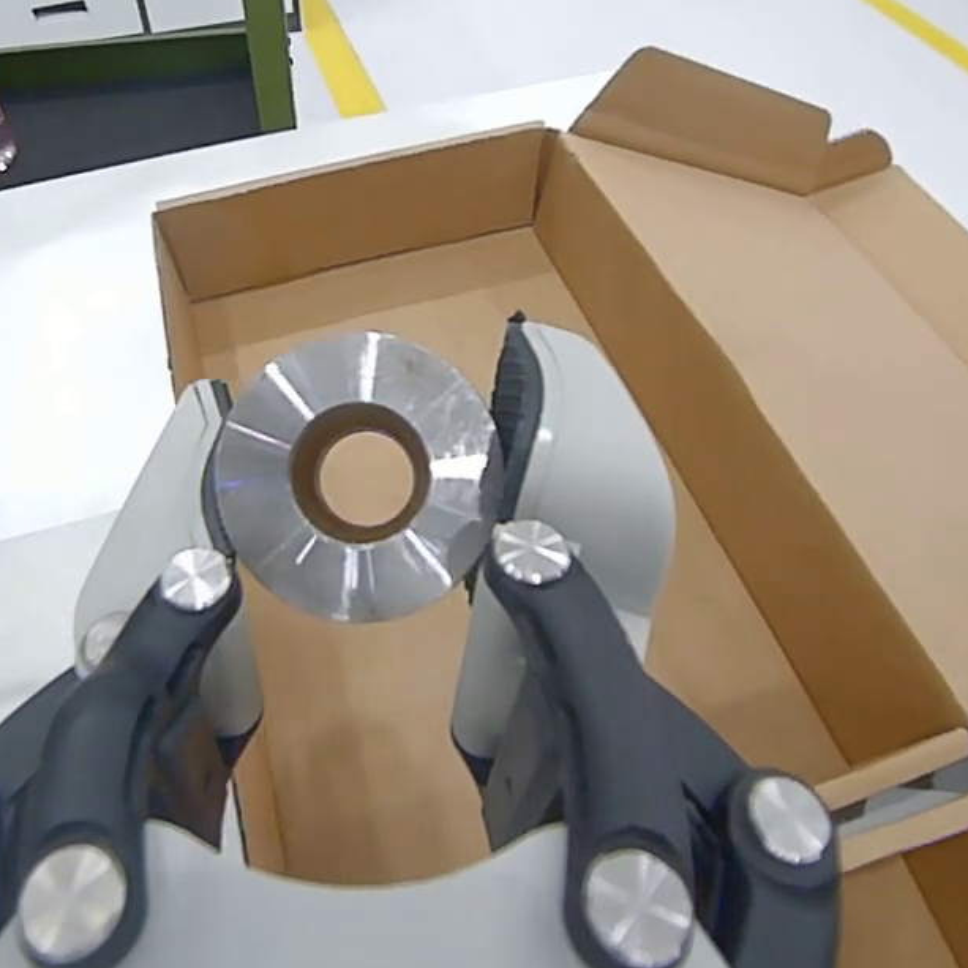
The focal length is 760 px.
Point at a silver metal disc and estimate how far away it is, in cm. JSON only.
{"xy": [397, 553], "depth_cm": 10.4}
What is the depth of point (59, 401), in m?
0.389
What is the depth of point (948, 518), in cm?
26.6
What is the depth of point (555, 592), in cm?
8.5
